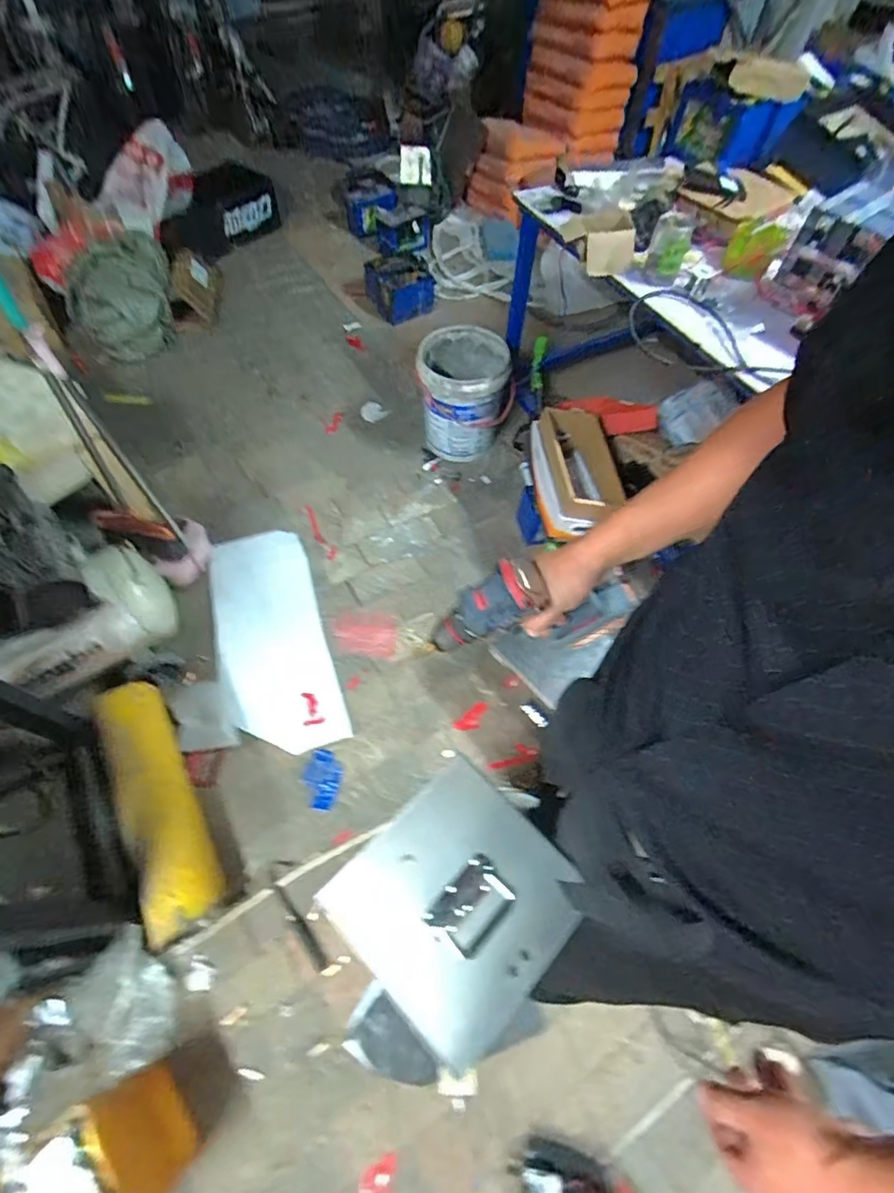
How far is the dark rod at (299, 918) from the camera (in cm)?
117.7
